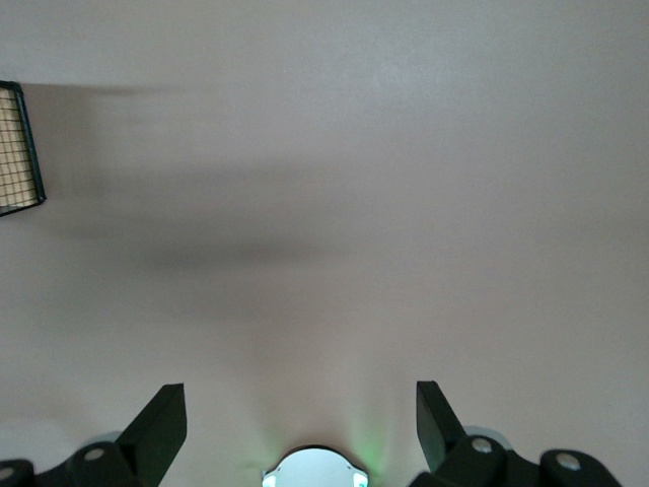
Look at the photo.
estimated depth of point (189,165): 21.4 in
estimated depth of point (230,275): 23.4 in
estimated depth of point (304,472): 25.7 in
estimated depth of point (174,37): 19.3 in
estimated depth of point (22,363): 25.5 in
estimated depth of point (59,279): 23.6 in
